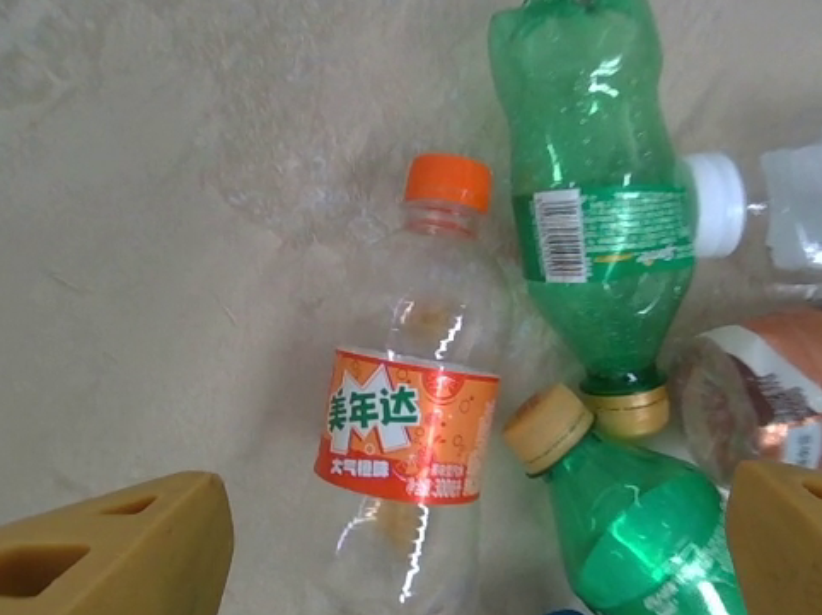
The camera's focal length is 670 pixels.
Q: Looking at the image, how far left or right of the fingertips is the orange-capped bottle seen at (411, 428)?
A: From here, 1.8 centimeters to the left.
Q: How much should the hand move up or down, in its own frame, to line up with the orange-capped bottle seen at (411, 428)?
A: It's 6.6 centimeters down.
